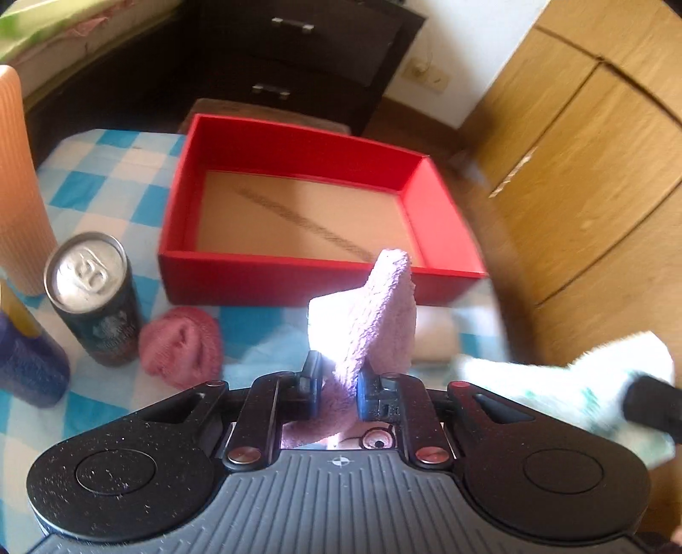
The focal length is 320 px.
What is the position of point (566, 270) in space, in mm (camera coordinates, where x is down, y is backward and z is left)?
(-42, -607, -528)

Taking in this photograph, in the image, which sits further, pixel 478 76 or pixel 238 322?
pixel 478 76

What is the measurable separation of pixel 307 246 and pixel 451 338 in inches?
6.75

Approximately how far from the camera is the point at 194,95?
66.2 cm

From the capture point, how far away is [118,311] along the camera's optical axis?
0.477ft

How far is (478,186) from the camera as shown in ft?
3.238

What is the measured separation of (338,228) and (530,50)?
41.86 inches

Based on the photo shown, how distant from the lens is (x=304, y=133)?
318mm

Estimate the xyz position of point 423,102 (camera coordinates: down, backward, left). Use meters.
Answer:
(-0.726, -1.067, -0.327)

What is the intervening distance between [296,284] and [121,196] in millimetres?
216

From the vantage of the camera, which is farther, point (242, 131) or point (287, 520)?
point (242, 131)

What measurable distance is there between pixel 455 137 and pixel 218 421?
1.370 metres

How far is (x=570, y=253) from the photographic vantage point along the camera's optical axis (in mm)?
598

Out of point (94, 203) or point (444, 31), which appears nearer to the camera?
point (94, 203)

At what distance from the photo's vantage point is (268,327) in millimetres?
261

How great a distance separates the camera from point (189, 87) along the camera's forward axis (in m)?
0.638

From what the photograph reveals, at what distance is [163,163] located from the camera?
1.013 ft
